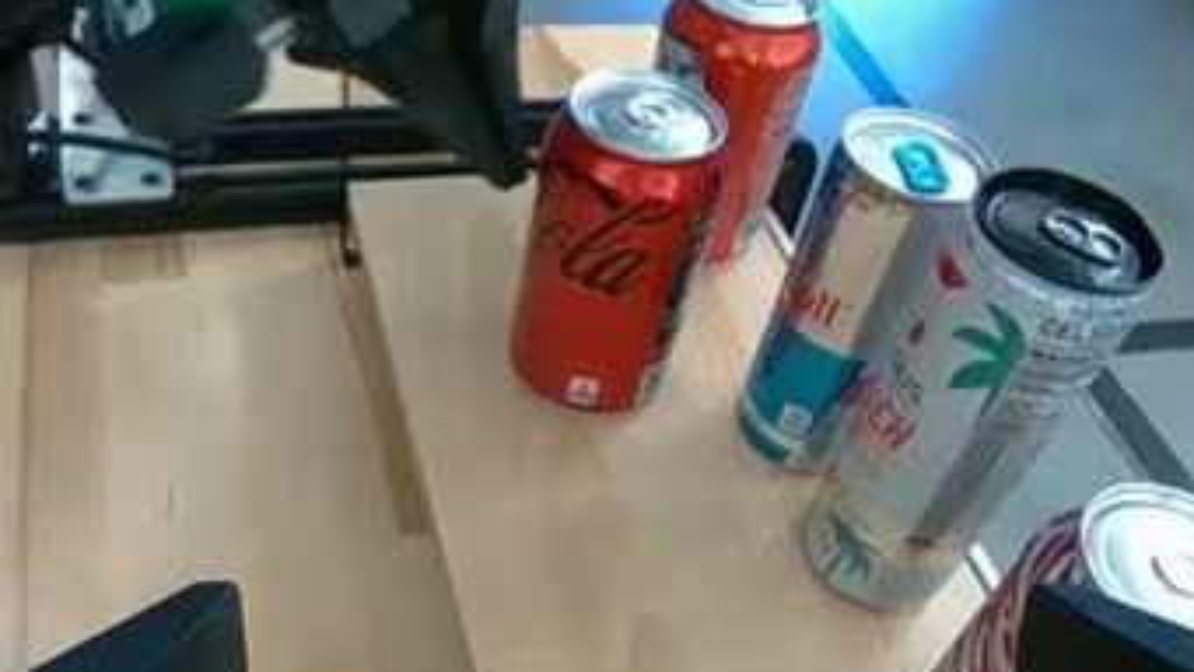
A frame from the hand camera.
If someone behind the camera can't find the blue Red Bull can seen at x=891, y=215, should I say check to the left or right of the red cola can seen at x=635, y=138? right
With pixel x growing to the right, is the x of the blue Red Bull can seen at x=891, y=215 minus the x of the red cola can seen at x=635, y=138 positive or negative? positive
